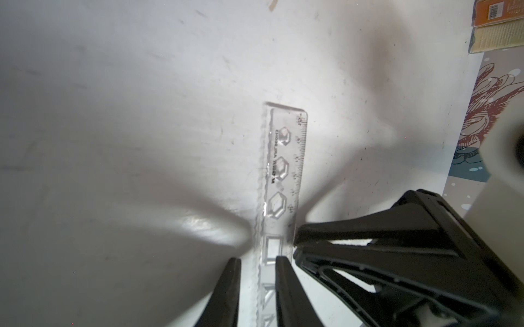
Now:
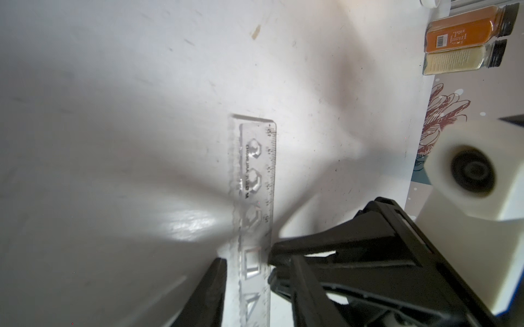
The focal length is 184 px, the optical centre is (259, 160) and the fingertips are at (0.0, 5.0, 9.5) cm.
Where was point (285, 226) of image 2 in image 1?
[309, 213]
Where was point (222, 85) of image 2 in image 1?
[236, 62]
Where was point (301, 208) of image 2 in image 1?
[323, 198]
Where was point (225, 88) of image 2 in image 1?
[240, 65]
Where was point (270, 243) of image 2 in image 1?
[294, 231]
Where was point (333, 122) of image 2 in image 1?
[360, 106]
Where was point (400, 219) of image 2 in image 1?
[444, 211]
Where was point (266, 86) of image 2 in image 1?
[285, 64]
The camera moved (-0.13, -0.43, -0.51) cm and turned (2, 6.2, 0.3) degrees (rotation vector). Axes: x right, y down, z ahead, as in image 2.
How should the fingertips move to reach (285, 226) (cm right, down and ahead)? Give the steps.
Match in image 1: (309, 213)
Lens distortion: small
Corrected for the turn = (309, 213) rotated by (-2, -6.2, -0.3) degrees = (289, 219)
Disparity in y = 219 − 226 = -7 px, too small to triangulate
Depth ≈ 13.2 cm
Right of the camera ≈ 1.9 cm
Down from the camera ≈ 4.4 cm
From the fingertips = (right, down, depth) − fingertips = (1.9, 4.4, 13.2) − (0.0, 5.0, 9.5) = (1.9, -0.6, 3.7) cm
Would closing now pinch that exact spot? no
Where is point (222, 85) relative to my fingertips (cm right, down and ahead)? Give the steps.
Match in image 1: (236, 62)
Lens distortion: small
Corrected for the turn = (236, 62) rotated by (-2, -6.2, -0.3) degrees = (216, 68)
Disparity in y = 68 − 85 = -17 px
Pixels from centre = 68 − 160 = -92 px
Depth = (focal length × move down − pixels from centre × move ahead) / disparity = (184 × (-0.43) − (-92) × (-0.51)) / (-17) = (-79.12 − 46.92) / (-17) = -126.04 / (-17) = 7.4 cm
Right of the camera ≈ -1.5 cm
Down from the camera ≈ -2.8 cm
From the fingertips = (right, down, depth) − fingertips = (-1.5, -2.8, 7.4) − (0.0, 5.0, 9.5) = (-1.5, -7.8, -2.1) cm
Would closing now pinch that exact spot? no
